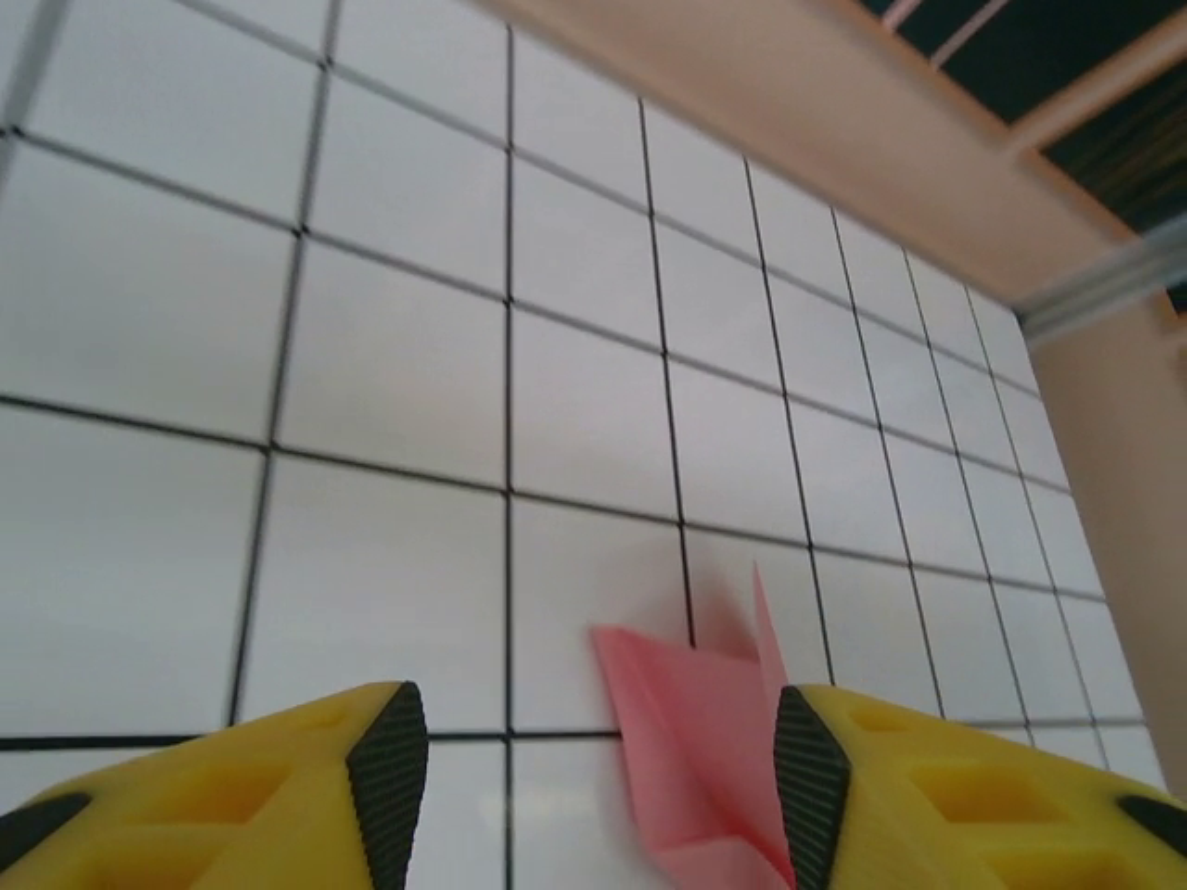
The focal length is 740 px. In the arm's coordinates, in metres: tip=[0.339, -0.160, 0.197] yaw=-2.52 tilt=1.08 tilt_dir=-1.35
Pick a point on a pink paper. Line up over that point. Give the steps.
Pink paper: at (694, 709)
Spot straight below the gripper: (250, 782)
Gap right in the picture ≈ 0.181 m
Gap up in the picture ≈ 0.036 m
Picture right, in the arm's axes = (cos(yaw), sin(yaw)) = (cos(-2.52), sin(-2.52)) = (-0.813, -0.582)
Picture up, in the arm's axes = (-sin(yaw), cos(yaw)) = (0.582, -0.813)
Move = gap right × picture right + gap up × picture up = 0.181 × (-0.813, -0.582) + 0.036 × (0.582, -0.813) = (-0.126, -0.135) m
Goal = tip + move = (0.339, -0.160) + (-0.126, -0.135) = (0.213, -0.295) m
Distance to move = √((-0.126)² + (-0.135)²) = 0.185 m
Lined up already (within 0.02 m)? 0.185 ≥ 0.02, so no
